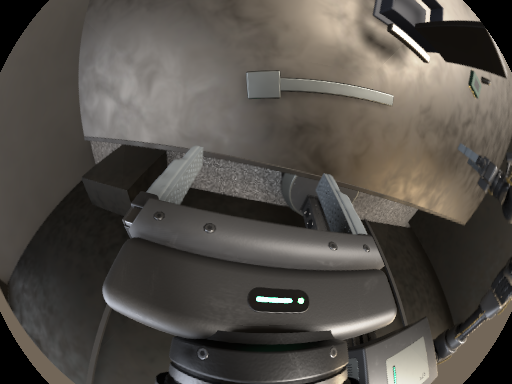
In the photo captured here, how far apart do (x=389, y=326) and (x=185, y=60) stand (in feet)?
5.055

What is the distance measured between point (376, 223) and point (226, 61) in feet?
6.295

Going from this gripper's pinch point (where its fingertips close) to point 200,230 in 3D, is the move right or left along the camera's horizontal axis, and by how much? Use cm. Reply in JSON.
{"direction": "left", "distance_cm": 2.7}

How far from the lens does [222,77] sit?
214 millimetres

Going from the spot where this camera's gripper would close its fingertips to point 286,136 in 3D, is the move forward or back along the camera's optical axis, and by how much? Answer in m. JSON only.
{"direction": "forward", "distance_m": 0.119}

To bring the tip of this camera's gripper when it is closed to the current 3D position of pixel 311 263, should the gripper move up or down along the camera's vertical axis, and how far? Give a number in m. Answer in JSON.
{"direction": "down", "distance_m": 0.047}

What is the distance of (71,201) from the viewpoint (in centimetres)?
81.5

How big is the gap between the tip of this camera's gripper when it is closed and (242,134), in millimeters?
145

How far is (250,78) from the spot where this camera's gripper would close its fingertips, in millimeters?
153

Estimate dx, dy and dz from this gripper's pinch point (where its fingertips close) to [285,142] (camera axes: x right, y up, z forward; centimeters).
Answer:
(4.3, 6.3, 12.6)

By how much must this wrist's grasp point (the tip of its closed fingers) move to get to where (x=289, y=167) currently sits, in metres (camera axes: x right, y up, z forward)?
(0.055, 0.024, 0.155)

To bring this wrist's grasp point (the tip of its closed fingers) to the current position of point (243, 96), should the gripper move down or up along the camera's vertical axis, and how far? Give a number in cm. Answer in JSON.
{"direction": "up", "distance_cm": 12.6}

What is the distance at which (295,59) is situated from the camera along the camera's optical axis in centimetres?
19.2

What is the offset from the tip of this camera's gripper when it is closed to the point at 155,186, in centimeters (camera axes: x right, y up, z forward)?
(-6.5, -1.8, -6.4)

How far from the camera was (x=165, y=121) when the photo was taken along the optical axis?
256mm

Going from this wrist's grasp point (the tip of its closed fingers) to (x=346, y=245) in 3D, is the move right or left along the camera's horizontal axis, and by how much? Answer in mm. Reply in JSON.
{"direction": "right", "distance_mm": 34}

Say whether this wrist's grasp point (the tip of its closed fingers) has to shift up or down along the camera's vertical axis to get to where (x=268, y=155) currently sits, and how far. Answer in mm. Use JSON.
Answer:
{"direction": "up", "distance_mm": 43}

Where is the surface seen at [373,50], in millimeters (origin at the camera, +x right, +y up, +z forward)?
(190, 229, 159)

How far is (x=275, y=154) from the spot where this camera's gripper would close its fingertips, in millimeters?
150

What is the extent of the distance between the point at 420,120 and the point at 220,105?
399mm
